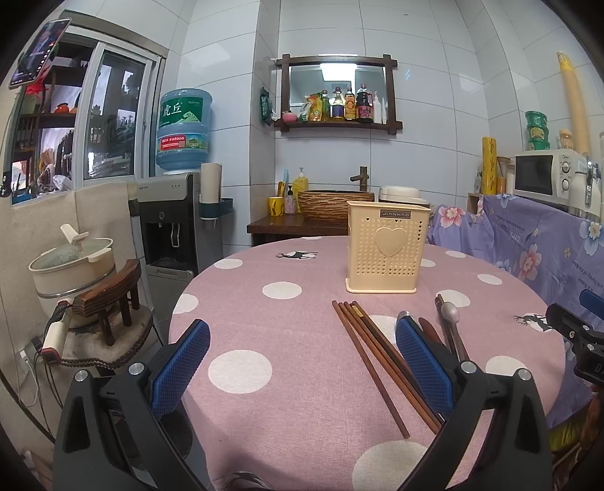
By how much does the camera's distance to the spot at [465, 184] exceed its distance to the spot at [230, 204]?
A. 0.12 m B. 0.20 m
B
What's the distance between the spot at [208, 240] and the spot at [339, 145]?
A. 4.26 m B. 9.09 m C. 0.93 m D. 1.99 m
C
what's the real distance the spot at [230, 204] to the spot at [465, 184]
A. 1.43 m B. 0.94 m
A
From the camera's viewpoint, is the spot at [208, 240] closer in than the spot at [263, 199]?
A. Yes B. No
A
How much is the distance from the spot at [263, 199] to the spot at [322, 113]?
A. 0.87 m B. 0.61 m C. 0.43 m D. 1.23 m
B
